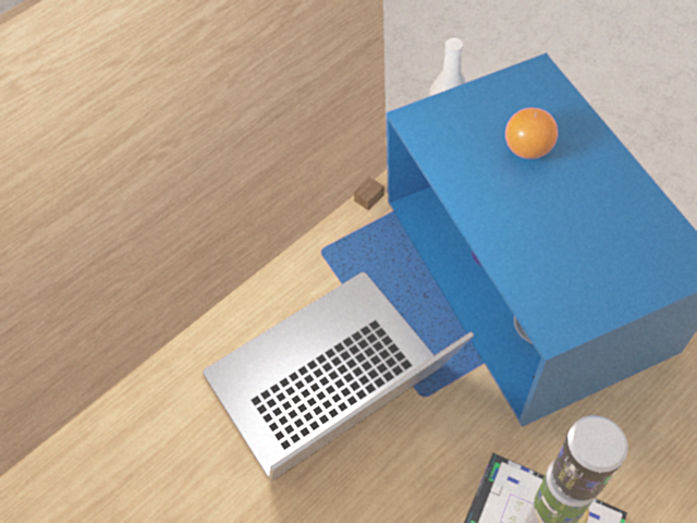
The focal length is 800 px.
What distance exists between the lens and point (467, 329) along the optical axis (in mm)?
1421

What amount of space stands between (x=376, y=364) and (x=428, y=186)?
0.399m

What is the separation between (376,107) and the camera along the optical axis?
203.6 cm

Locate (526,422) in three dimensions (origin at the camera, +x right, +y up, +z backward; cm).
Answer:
(29.3, -26.4, -131.8)

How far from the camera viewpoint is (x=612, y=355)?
4.028ft

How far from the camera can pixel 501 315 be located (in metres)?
1.433

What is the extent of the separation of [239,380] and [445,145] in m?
0.535

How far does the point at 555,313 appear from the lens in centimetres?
115.1

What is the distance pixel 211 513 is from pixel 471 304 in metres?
0.572

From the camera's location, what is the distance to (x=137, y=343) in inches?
75.80

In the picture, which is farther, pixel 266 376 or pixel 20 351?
pixel 20 351

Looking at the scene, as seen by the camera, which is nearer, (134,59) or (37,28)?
(37,28)

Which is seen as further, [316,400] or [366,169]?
[366,169]

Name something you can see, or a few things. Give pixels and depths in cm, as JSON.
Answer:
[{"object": "laptop", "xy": [321, 373], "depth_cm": 138.7}, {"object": "block", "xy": [368, 193], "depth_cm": 156.7}, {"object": "can", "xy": [589, 458], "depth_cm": 89.7}]

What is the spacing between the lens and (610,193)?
125.8cm

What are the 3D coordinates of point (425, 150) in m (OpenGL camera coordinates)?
(0.127, 0.183, -1.324)

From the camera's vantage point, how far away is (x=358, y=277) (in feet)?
4.880

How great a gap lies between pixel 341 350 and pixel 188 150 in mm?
538
